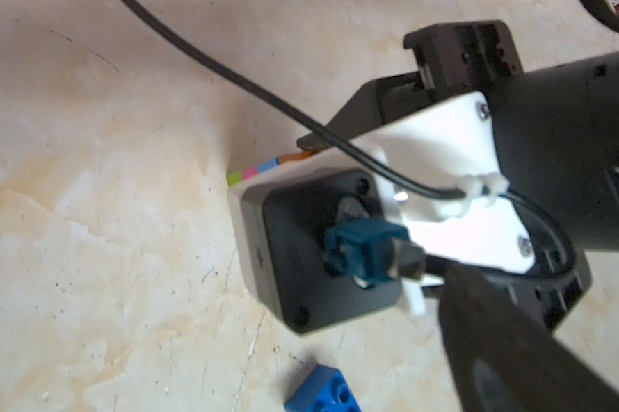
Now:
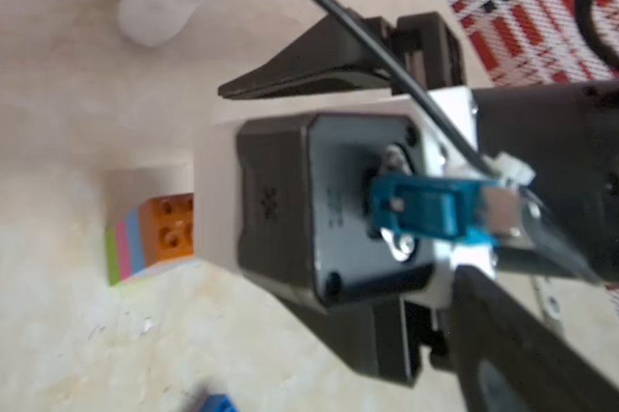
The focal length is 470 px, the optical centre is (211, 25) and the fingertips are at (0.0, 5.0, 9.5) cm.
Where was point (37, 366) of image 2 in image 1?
[151, 299]
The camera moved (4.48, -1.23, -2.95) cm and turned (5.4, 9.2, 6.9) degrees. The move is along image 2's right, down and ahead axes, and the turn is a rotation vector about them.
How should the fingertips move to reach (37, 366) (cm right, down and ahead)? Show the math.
Same point in image 1: (151, 299)
Lens distortion: small
With the camera's turn undone = (151, 299) rotated by (-5.4, -9.2, -6.9) degrees = (106, 382)
Shift in x = 106 − 37 = 69 px
Pixels from centre = 106 − 211 = -105 px
Depth = (focal length × move right − pixels from centre × move ahead) ÷ shift = (470 × 4.48 − (-105) × (-2.95)) ÷ 69 = (2105.6 − 309.75) ÷ 69 = 1795.85 ÷ 69 = 26.0 cm
Right of the camera ≈ -9.7 cm
Down from the camera ≈ 17.7 cm
From the fingertips = (right, down, depth) − fingertips = (-9.7, 17.7, 26.0) − (0.0, 5.0, 9.5) = (-9.7, 12.7, 16.5) cm
Between the fingers? no
